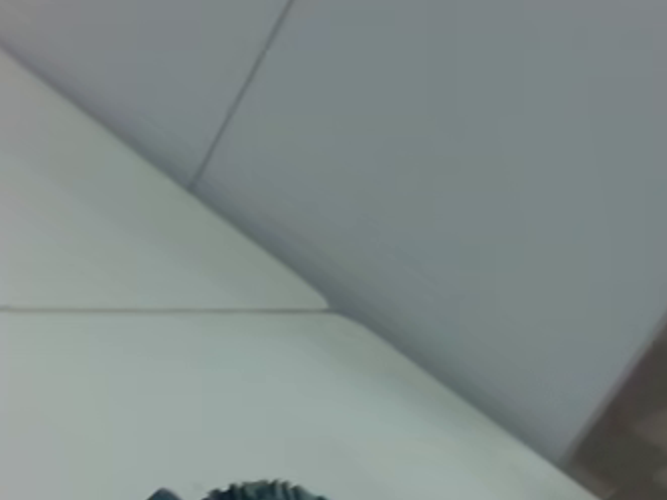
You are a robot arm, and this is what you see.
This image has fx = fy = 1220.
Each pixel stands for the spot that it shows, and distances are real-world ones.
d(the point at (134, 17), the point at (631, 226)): 474mm
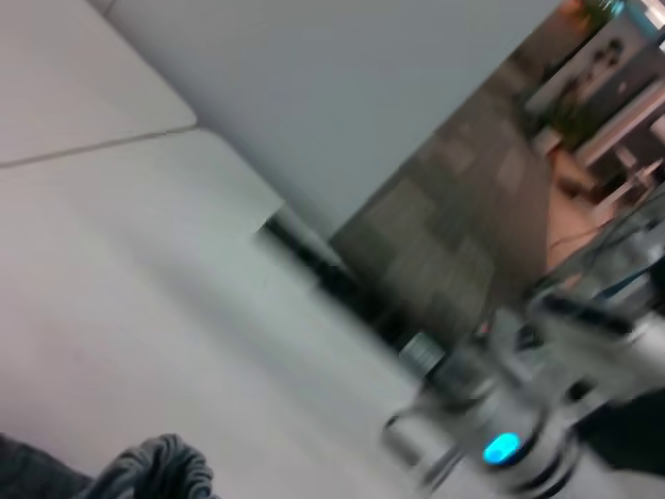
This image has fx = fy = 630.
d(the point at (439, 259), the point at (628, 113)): 3622mm
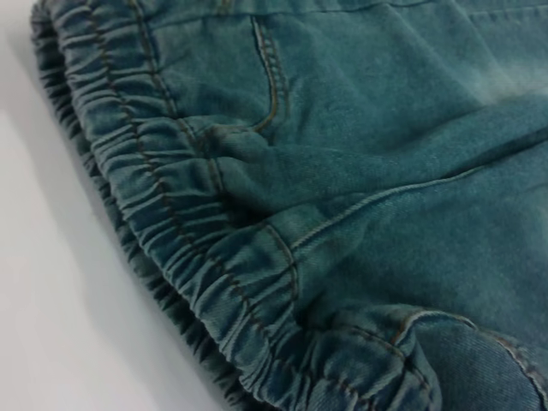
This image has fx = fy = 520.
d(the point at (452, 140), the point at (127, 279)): 187mm
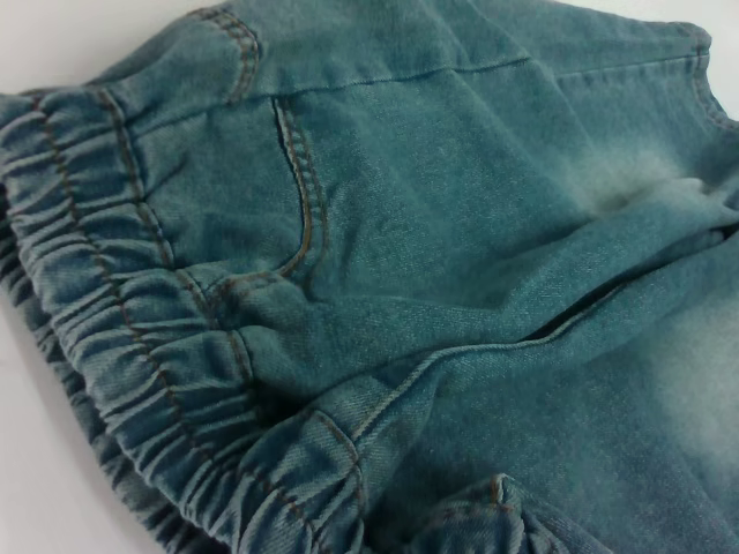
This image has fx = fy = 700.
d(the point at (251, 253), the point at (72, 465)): 83mm
